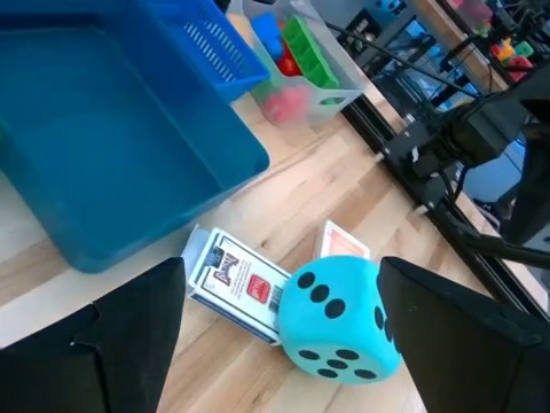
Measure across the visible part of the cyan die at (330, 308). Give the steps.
Physical size ~ 10.2 cm
Edge pixels: (318, 259), (349, 382)
Apparent size = sqrt((349 - 318)**2 + (382 - 259)**2) = 127 px
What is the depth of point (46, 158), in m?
0.297
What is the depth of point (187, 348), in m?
0.284
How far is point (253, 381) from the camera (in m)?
0.299
